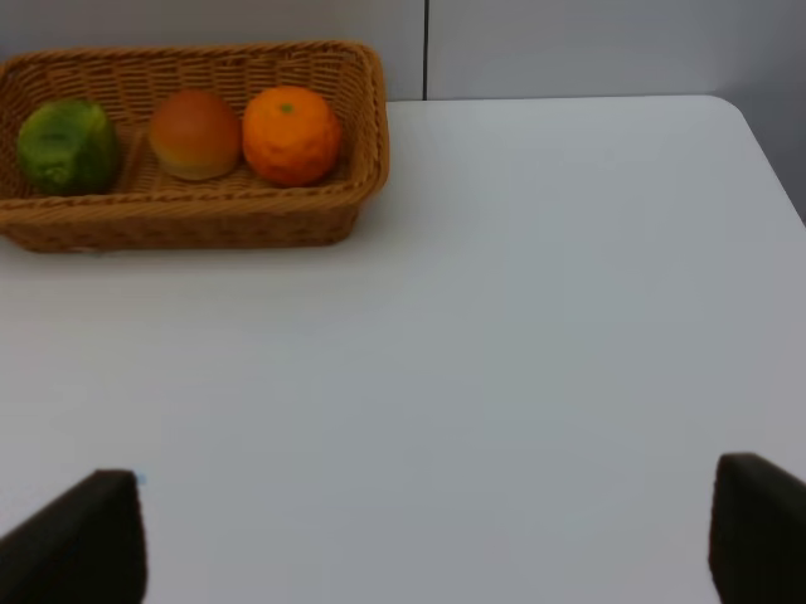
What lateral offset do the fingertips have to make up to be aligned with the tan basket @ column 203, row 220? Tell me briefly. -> 13.7 cm to the left, more or less.
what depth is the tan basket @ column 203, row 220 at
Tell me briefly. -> 51.3 cm, roughly.
